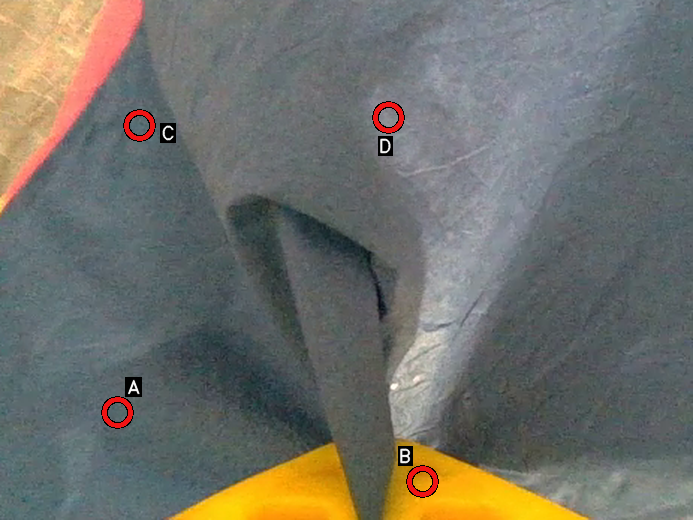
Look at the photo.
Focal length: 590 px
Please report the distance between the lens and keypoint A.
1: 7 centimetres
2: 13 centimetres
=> 2
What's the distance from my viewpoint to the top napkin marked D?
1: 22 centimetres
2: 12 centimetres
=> 2
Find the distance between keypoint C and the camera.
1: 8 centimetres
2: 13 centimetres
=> 2
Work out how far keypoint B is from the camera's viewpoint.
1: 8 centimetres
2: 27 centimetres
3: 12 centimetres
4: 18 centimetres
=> 1
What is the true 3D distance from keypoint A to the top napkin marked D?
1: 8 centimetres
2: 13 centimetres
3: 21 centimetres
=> 1
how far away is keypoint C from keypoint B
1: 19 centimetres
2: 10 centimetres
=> 2
